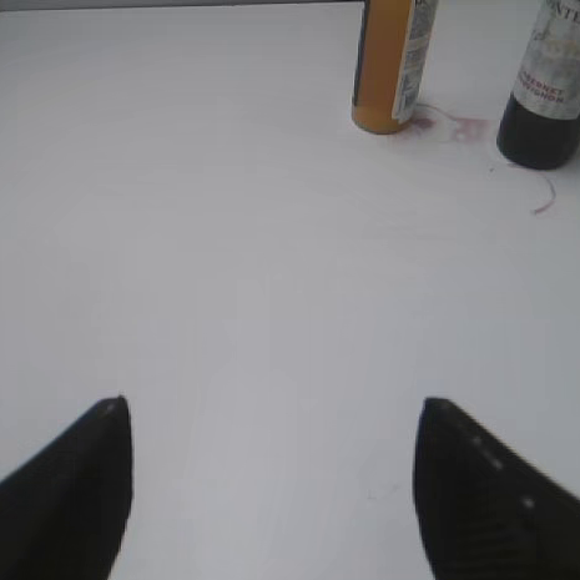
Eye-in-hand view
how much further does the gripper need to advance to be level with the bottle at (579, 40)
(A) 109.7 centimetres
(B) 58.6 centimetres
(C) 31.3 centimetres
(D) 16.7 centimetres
C

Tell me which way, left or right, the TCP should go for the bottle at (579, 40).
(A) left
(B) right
B

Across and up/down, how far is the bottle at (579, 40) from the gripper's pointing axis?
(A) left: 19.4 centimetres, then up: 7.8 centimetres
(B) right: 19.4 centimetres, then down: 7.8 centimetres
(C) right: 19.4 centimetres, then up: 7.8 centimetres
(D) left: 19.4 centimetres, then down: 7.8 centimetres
C

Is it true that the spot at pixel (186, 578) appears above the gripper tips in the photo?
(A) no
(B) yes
A

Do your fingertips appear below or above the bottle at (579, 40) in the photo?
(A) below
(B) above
A

